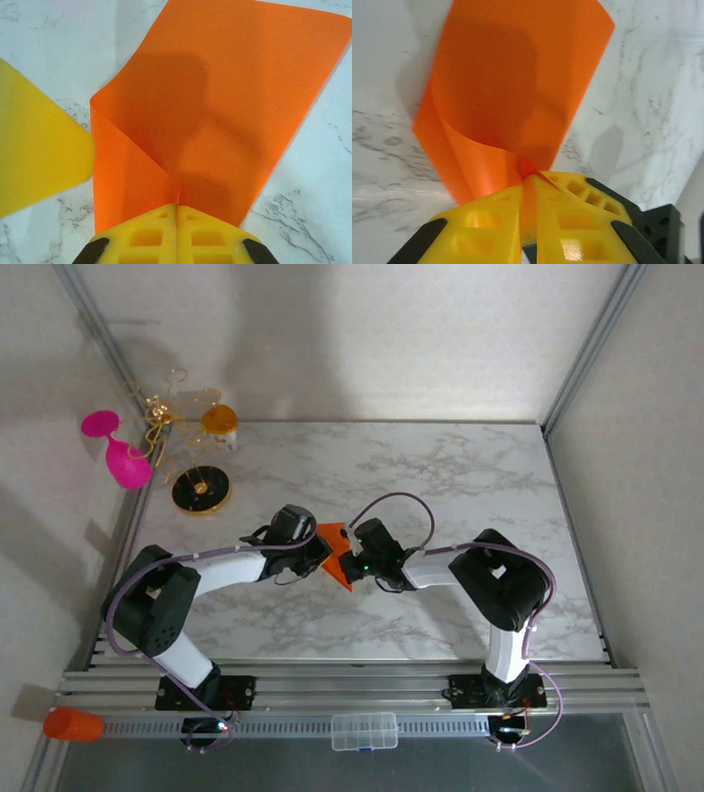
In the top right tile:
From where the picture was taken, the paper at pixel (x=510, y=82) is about 0.108 m away.
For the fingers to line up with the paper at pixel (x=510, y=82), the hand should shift 0.010 m left.
